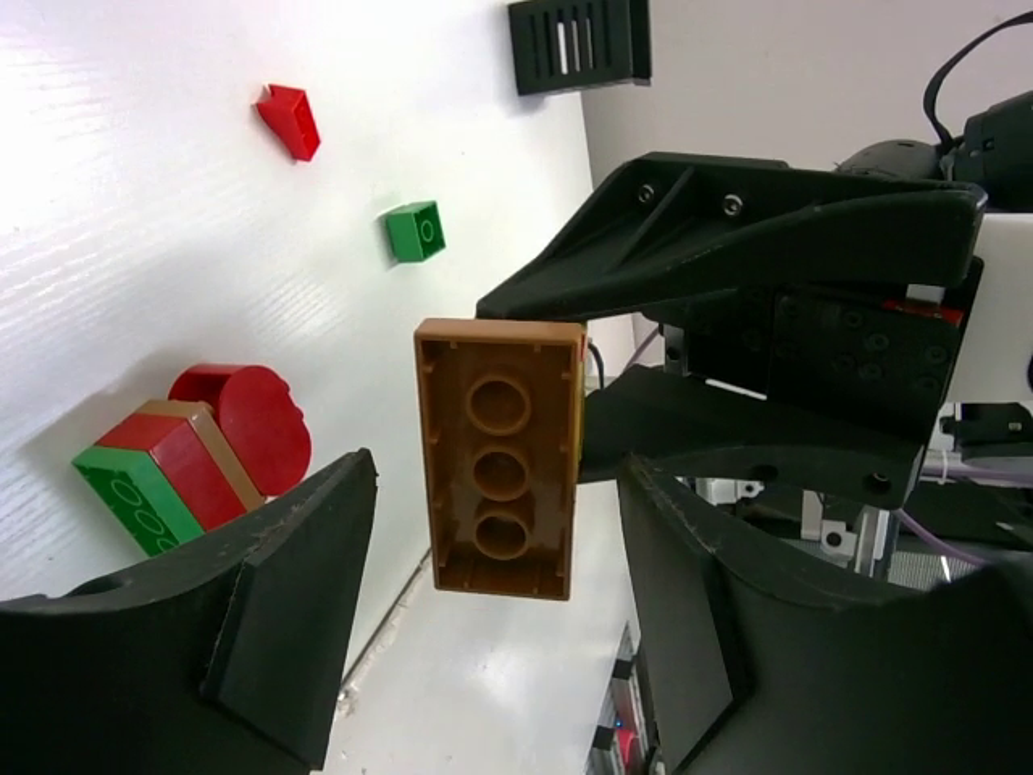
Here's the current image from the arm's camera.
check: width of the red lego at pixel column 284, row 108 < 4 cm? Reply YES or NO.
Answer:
YES
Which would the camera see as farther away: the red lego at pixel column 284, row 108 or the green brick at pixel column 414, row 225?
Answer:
The green brick
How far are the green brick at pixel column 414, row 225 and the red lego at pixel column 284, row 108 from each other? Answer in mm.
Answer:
107 mm
